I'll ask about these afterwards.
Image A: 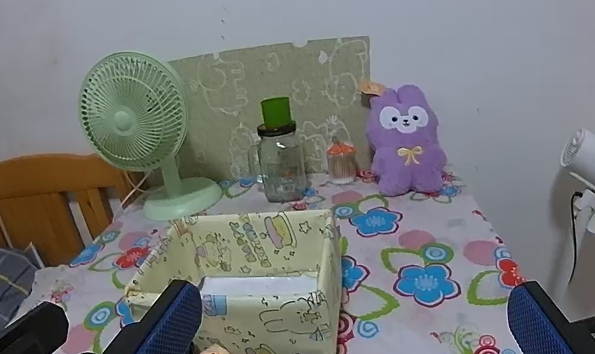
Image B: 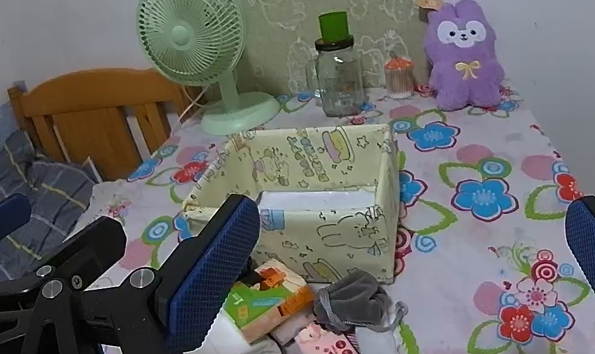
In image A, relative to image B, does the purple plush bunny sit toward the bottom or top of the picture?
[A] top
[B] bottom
B
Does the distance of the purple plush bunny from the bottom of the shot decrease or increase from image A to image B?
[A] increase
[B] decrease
A
